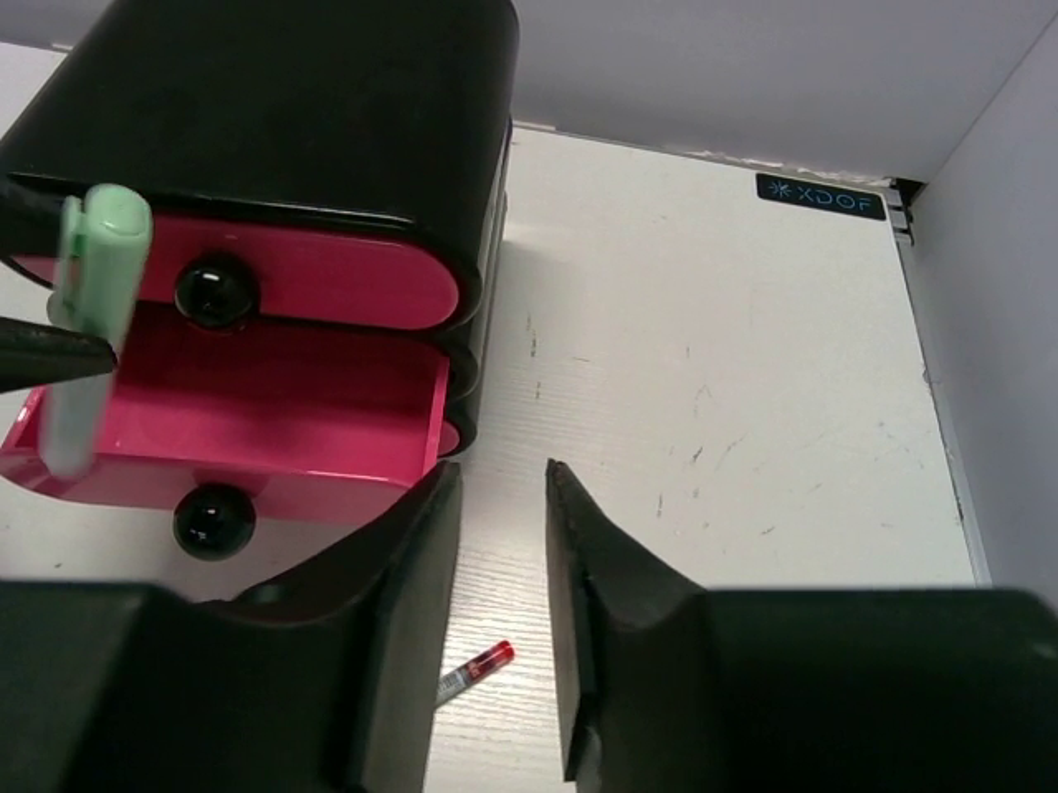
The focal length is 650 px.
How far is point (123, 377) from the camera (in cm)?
30.8
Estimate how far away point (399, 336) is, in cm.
28.3
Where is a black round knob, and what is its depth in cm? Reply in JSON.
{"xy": [215, 519], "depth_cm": 25.1}
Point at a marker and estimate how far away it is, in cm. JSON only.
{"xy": [498, 656], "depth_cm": 32.4}
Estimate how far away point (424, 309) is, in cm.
26.2
